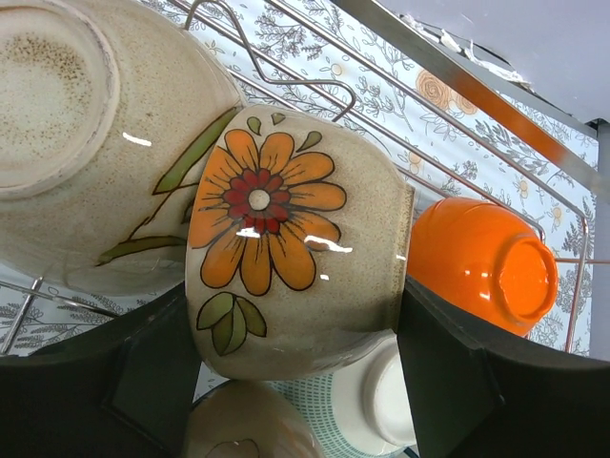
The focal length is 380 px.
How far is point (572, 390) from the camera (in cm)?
4.8
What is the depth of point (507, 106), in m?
0.19
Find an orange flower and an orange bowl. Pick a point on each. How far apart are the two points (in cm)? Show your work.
Orange flower: at (257, 223), depth: about 11.1 cm
Orange bowl: at (475, 253), depth: about 23.0 cm
Gap across the image: about 12.0 cm
Depth gap = 23.0 - 11.1 = 11.9 cm
Distance = sqrt(gap across the image^2 + depth gap^2) = sqrt(12.0^2 + 11.9^2) = 16.9 cm
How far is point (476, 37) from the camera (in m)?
0.36
